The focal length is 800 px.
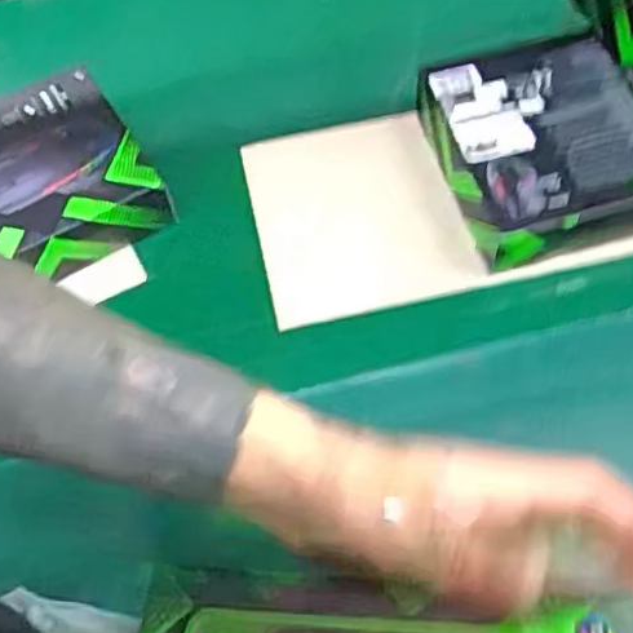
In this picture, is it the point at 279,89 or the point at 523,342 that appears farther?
the point at 279,89

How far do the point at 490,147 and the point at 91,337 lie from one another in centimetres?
41.3

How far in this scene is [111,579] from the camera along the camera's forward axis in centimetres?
57.5

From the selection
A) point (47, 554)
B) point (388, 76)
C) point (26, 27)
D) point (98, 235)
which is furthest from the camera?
point (388, 76)

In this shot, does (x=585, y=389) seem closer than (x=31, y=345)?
No

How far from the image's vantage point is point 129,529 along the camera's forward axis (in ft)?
1.905

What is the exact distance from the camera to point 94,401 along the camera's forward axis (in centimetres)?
32.3

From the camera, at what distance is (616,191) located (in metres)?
0.613

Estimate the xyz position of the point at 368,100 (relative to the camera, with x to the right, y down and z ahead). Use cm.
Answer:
(6.0, -24.7, 91.0)

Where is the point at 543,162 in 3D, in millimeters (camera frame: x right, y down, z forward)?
(180, -122, 628)

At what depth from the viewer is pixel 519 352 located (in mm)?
606

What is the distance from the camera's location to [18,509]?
0.575 metres

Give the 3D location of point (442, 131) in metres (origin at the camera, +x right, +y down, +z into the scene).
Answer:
(0.104, -0.154, 0.659)

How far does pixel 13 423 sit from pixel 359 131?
462 millimetres

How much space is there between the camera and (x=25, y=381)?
323 millimetres

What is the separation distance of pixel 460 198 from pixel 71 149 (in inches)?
12.45

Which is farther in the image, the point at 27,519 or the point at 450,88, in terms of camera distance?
the point at 450,88

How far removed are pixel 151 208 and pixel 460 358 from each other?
270mm

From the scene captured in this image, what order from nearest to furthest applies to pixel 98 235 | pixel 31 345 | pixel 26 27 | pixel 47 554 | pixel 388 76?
pixel 31 345 < pixel 47 554 < pixel 98 235 < pixel 26 27 < pixel 388 76

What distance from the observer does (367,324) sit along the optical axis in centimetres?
62.4

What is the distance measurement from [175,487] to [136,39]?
641 millimetres

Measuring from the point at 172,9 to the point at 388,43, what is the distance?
249mm

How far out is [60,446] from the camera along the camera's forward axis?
13.02 inches
